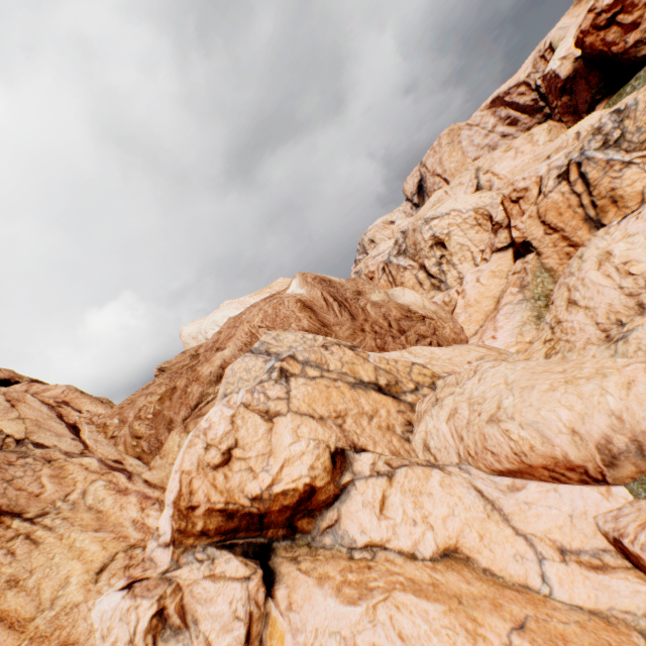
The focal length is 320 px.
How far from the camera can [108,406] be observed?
2028 centimetres

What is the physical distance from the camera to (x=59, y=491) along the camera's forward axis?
1054 cm

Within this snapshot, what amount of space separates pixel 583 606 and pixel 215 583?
23.4 feet

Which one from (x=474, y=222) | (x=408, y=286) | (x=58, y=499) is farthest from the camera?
(x=408, y=286)

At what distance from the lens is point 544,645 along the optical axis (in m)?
4.88

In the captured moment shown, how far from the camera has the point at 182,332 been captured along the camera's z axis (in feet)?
118

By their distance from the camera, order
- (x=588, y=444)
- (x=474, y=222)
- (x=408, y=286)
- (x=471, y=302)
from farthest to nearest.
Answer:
(x=408, y=286) → (x=474, y=222) → (x=471, y=302) → (x=588, y=444)

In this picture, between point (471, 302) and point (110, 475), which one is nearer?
point (110, 475)

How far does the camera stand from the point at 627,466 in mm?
5988

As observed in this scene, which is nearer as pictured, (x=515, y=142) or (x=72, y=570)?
(x=72, y=570)

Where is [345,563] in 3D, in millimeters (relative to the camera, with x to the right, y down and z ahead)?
(516, 5465, 7332)

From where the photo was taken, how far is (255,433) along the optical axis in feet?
31.3

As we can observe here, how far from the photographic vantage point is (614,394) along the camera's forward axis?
613 centimetres

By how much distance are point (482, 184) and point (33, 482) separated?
63469 millimetres

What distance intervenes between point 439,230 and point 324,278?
1032 inches

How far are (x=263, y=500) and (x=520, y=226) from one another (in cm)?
2665

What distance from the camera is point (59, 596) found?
7.62 meters

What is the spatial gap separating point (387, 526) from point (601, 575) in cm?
389

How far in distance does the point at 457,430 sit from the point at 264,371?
6.50 m

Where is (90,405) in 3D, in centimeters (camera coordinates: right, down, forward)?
(-1407, 497, 1953)

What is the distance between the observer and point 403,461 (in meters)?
8.48

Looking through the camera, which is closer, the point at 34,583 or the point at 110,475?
the point at 34,583

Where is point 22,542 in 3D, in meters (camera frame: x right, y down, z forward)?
(-7.71, 5.64, 8.30)
